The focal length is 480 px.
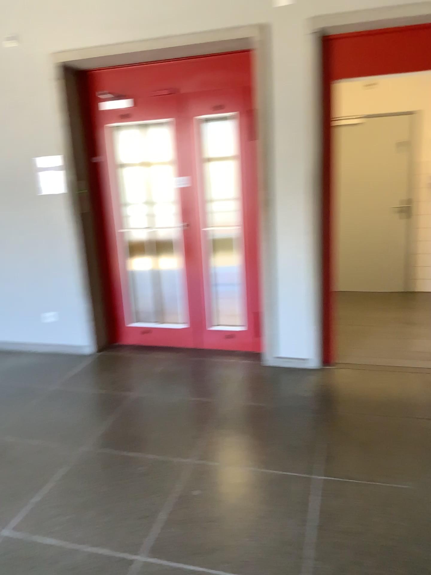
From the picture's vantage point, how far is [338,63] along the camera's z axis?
129 inches

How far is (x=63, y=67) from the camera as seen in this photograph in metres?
3.73

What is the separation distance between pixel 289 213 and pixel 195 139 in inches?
39.2

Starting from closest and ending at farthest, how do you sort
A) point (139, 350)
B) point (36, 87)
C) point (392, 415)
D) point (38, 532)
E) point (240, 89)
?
point (38, 532) < point (392, 415) < point (240, 89) < point (36, 87) < point (139, 350)

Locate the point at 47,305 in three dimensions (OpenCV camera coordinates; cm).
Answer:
(-152, 22, 434)

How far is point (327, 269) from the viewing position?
3.54m

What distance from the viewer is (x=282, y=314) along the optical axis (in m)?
3.71

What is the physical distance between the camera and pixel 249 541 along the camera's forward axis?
202 centimetres

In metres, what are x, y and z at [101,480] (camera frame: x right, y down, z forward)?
(-0.58, 1.02, 2.45)

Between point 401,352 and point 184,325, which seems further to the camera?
point 184,325

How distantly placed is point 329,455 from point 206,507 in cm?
75

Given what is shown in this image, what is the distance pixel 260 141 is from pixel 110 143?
1325 mm

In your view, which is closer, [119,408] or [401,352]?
[119,408]

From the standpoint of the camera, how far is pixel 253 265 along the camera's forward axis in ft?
12.9

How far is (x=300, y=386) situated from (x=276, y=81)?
2146 millimetres

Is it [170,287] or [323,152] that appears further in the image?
[170,287]

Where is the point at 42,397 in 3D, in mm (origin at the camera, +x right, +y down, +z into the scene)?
(-1244, 842, 3461)

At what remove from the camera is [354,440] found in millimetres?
2691

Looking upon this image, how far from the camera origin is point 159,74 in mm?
3791

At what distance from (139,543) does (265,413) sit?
4.04ft

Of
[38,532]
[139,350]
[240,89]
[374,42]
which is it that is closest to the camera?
[38,532]

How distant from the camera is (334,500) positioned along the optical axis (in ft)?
7.29

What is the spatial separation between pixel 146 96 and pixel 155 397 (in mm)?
2362
